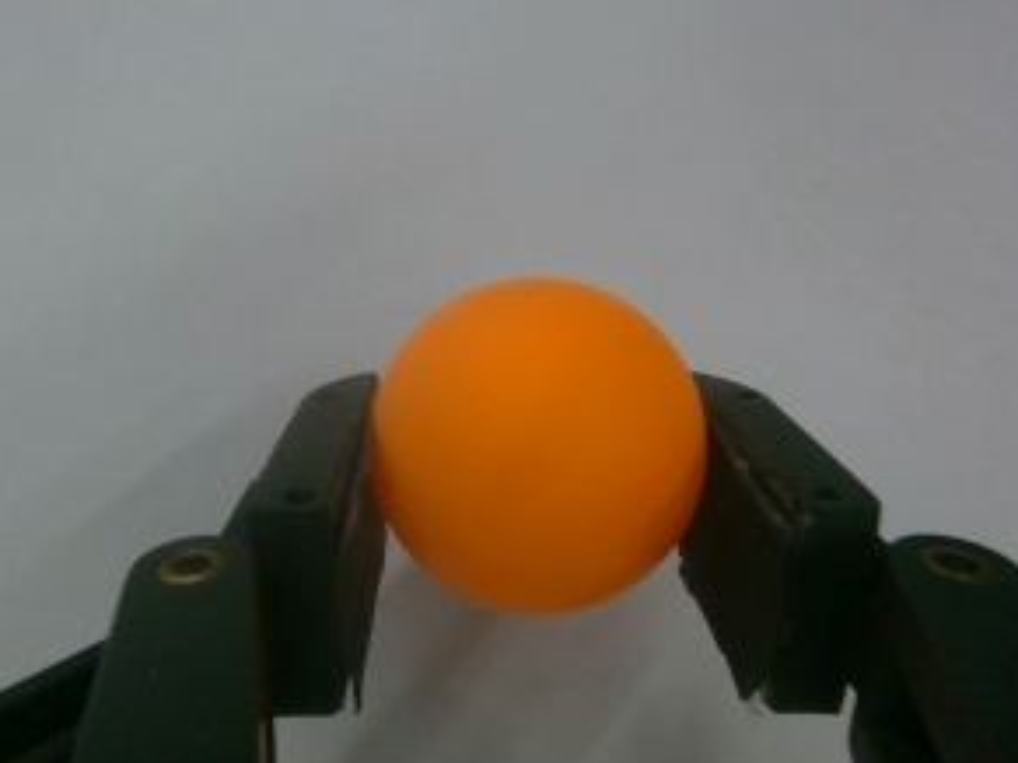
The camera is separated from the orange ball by 7.5 cm.
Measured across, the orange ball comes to 3.6 cm.
